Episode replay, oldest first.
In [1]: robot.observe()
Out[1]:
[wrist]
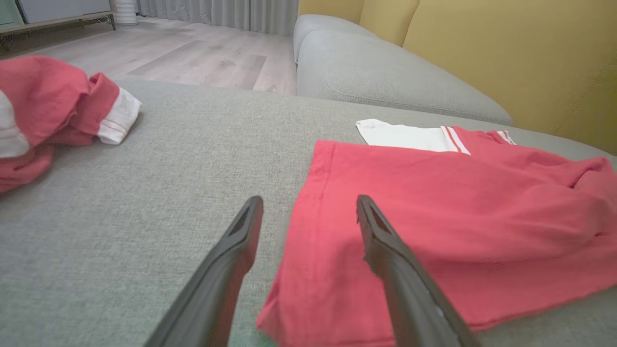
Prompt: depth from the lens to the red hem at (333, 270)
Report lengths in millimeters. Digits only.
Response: 124

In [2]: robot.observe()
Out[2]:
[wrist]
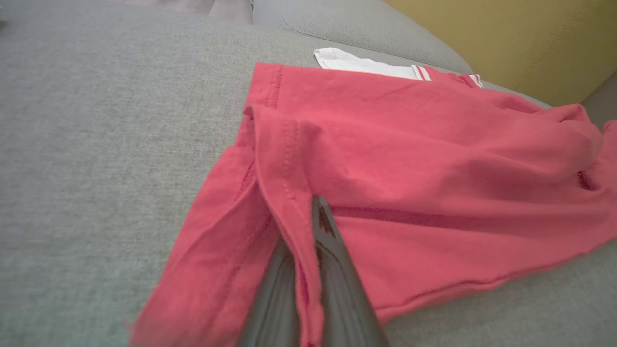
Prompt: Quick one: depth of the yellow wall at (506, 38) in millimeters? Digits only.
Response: 591

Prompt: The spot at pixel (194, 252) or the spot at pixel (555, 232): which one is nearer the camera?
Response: spot at pixel (194, 252)

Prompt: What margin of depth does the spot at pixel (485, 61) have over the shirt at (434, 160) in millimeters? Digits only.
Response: 531

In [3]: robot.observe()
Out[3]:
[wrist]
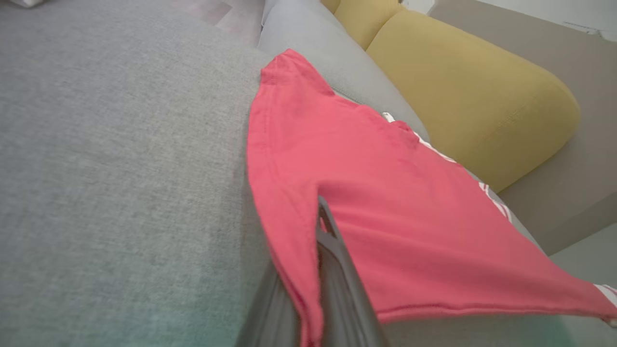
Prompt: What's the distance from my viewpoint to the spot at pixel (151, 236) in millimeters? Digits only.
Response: 106

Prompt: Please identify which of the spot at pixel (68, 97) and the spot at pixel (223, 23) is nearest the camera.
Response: spot at pixel (68, 97)

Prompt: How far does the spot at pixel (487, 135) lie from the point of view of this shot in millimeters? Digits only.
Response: 683

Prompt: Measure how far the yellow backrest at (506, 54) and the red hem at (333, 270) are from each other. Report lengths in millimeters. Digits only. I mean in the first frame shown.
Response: 964

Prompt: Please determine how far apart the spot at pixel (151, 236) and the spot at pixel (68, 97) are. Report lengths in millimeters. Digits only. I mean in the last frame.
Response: 95

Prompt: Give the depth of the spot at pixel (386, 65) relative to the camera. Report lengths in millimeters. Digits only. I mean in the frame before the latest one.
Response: 247

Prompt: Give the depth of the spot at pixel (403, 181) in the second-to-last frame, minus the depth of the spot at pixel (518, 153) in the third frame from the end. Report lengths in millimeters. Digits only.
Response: -152

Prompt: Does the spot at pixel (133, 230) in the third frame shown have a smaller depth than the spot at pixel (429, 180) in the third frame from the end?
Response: yes

